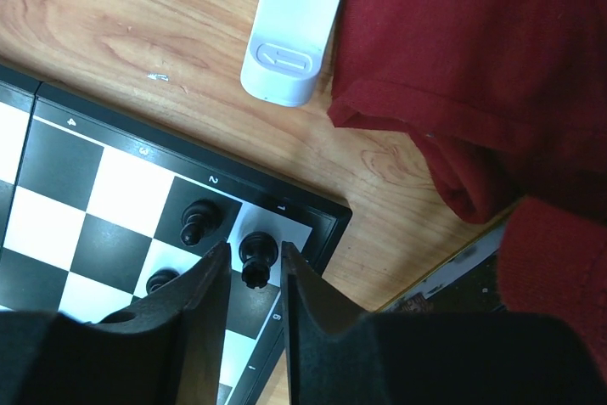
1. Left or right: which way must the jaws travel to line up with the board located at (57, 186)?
left
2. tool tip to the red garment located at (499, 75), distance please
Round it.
approx. 4 inches
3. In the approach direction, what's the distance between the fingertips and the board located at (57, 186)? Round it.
approx. 1 inch
